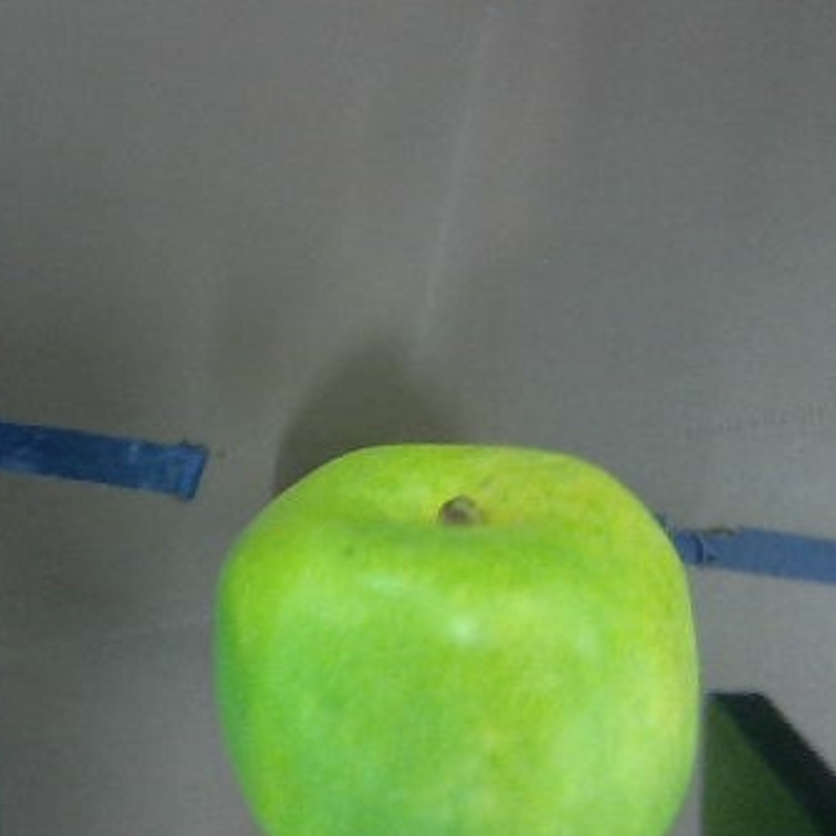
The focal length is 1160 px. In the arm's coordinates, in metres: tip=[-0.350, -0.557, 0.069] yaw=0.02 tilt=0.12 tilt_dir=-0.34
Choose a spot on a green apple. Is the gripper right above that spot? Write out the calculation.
Green apple: pixel (456, 664)
Spot straight below the gripper: (339, 722)
Error right in the picture ≈ 0.017 m
Error up in the picture ≈ 0.008 m
Picture right, in the arm's axes = (cos(yaw), sin(yaw)) = (cos(0.02), sin(0.02)) = (1.000, 0.020)
Picture up, in the arm's axes = (-sin(yaw), cos(yaw)) = (-0.020, 1.000)
Move = error right × picture right + error up × picture up = 0.017 × (1.000, 0.020) + 0.008 × (-0.020, 1.000) = (0.017, 0.008) m
New position = tip + move = (-0.350, -0.557) + (0.017, 0.008) = (-0.333, -0.549) m
Length of the move = √(0.017² + 0.008²) = 0.019 m
Lined up (within 0.02 m)? 0.019 < 0.02, so yes
